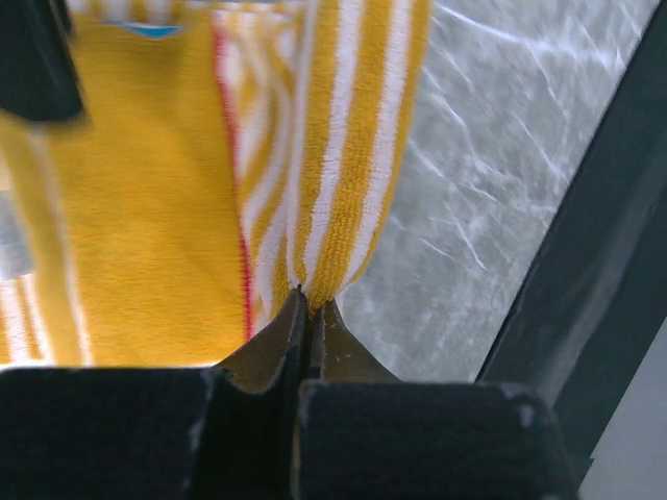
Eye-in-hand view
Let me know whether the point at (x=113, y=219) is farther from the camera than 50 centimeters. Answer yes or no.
No.
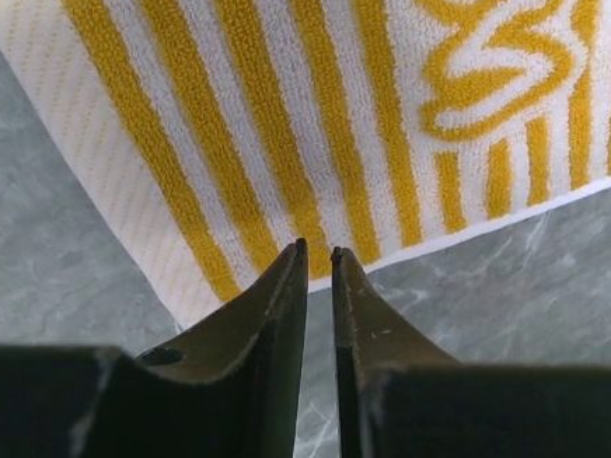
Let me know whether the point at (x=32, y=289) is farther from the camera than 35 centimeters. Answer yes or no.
No.
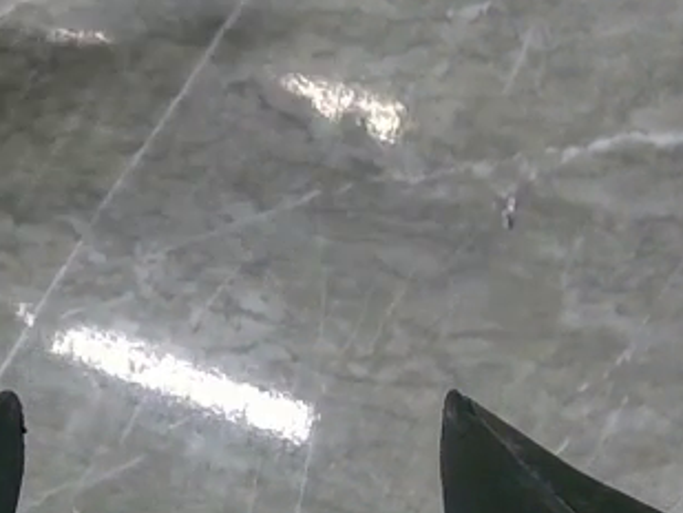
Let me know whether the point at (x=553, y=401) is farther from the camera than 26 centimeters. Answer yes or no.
Yes.
